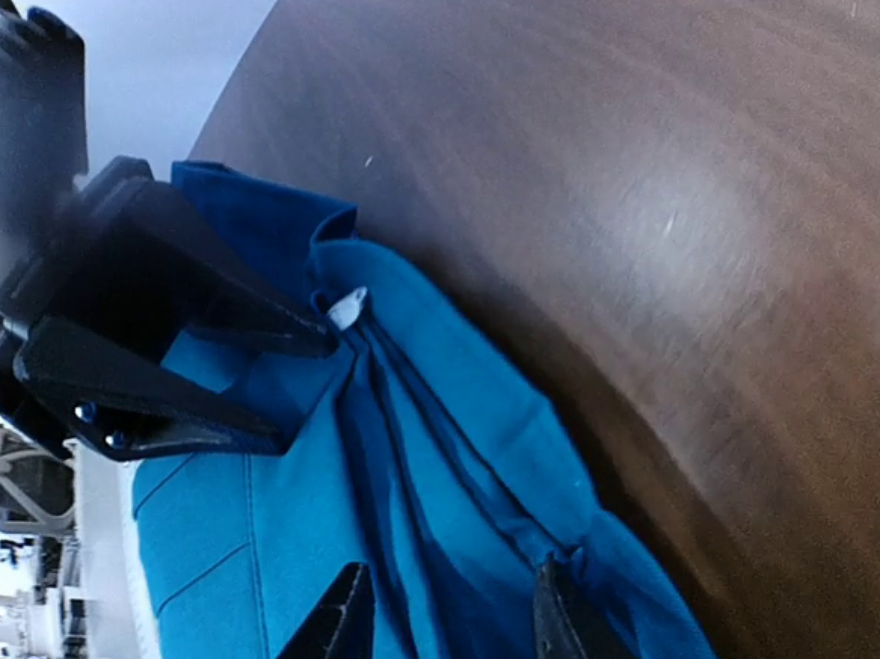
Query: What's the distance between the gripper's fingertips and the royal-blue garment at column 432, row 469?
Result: 0.033 m
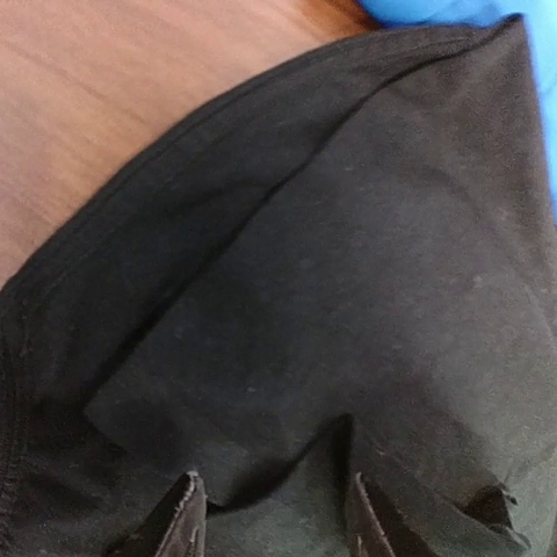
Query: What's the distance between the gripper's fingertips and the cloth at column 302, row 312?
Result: 0.054 m
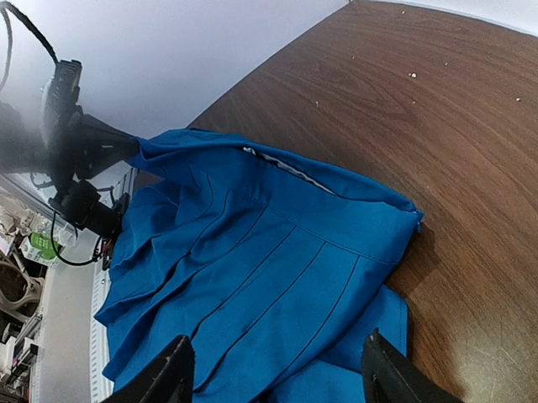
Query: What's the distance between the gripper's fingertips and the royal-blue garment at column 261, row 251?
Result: 0.174 m
